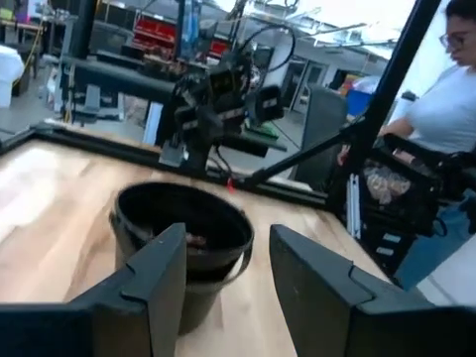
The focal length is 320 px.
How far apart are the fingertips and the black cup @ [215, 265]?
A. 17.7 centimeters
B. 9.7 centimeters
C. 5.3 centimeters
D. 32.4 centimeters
A. 17.7 centimeters
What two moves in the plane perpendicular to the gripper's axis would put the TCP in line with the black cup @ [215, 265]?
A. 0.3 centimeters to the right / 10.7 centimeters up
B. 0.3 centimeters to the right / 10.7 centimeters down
B. 0.3 centimeters to the right / 10.7 centimeters down
